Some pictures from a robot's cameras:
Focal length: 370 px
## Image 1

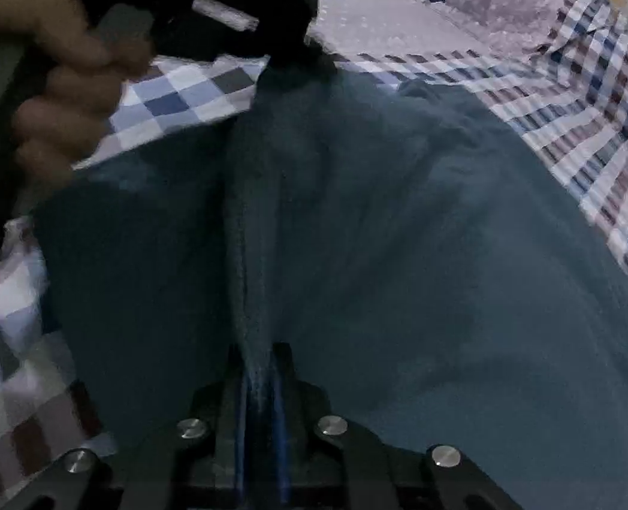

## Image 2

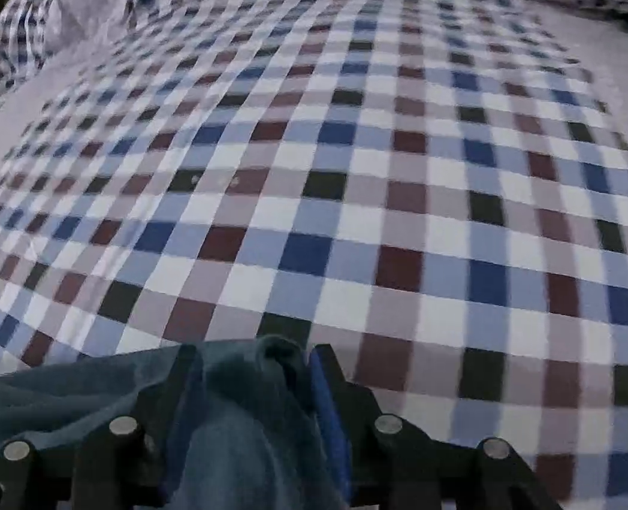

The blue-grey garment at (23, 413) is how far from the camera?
13.4 centimeters.
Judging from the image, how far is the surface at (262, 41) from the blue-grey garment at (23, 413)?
41.5 centimeters.
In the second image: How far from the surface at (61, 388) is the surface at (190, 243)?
11.4 centimeters.
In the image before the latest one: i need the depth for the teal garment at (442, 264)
18.0 centimeters.
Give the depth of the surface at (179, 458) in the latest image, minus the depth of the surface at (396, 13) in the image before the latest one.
-44.3 centimeters.
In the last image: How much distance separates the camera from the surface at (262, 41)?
36.8 centimeters.
